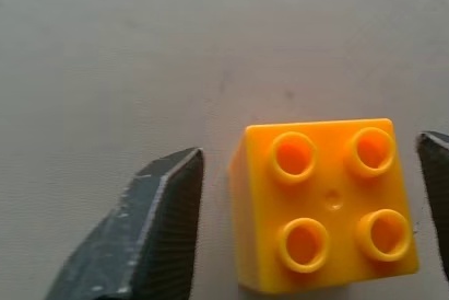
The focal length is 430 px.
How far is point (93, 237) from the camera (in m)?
0.066
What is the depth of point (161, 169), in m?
0.086
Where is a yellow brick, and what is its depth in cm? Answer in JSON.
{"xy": [326, 204], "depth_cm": 9.1}
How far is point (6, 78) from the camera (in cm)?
11.6
